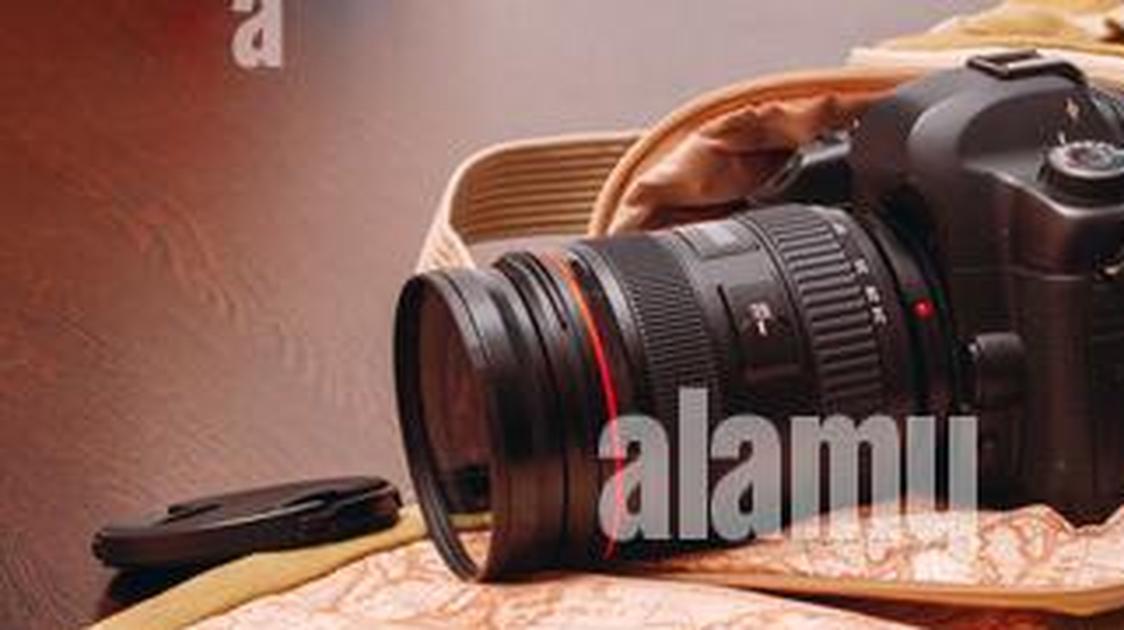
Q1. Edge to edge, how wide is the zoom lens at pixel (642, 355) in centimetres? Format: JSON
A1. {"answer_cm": 8.1}

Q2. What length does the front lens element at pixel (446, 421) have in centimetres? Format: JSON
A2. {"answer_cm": 8.0}

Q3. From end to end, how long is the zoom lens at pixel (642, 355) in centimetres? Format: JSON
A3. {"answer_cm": 14.1}

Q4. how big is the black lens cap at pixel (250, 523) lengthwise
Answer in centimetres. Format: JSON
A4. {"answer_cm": 8.2}

